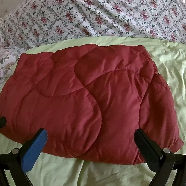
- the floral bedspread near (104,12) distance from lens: 38.8 cm.
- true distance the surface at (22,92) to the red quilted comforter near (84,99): 16.9 cm.
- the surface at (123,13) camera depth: 38.6 cm.
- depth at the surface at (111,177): 14.7 cm.
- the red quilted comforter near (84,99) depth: 17.8 cm.
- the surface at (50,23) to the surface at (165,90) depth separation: 26.2 cm.
